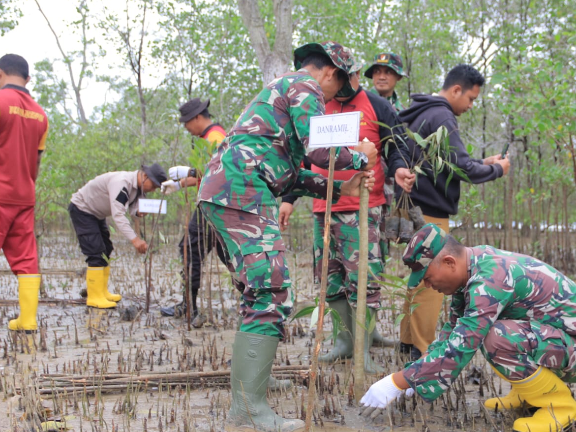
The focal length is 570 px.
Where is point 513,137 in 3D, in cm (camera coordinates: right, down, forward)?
(367, -128, 914)

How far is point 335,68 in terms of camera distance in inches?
114

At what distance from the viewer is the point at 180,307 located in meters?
5.51

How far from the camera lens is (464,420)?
2.76 m

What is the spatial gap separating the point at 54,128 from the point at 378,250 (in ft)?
45.4

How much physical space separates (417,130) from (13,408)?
2760mm

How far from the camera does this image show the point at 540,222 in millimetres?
12276

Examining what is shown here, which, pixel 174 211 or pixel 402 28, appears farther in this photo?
pixel 174 211

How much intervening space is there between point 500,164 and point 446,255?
121cm

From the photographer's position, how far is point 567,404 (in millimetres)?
2596

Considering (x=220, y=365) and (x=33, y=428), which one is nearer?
(x=33, y=428)

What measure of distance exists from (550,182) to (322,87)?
19.9 ft

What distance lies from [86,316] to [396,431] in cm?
382

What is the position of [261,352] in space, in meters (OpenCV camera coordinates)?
(-0.12, 0.63, 2.64)

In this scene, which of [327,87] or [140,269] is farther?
[140,269]

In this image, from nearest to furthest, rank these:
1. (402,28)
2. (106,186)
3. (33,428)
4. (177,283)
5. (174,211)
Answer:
(33,428), (106,186), (177,283), (402,28), (174,211)

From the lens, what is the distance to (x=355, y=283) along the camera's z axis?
11.7 ft

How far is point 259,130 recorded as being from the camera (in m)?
2.70

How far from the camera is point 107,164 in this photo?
499 inches

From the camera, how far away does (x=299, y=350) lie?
437 centimetres

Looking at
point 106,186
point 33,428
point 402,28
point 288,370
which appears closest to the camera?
point 33,428

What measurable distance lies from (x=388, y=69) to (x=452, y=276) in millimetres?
2115

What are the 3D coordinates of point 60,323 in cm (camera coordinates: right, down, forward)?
(-204, 97, 523)
